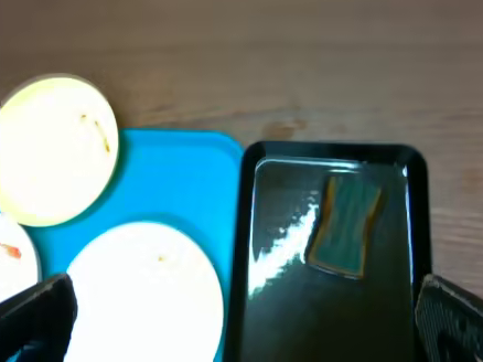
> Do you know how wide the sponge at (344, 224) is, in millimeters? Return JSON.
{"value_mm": 53}
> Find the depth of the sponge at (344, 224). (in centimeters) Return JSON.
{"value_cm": 37.0}
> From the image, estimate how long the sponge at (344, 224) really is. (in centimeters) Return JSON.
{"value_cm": 11.1}
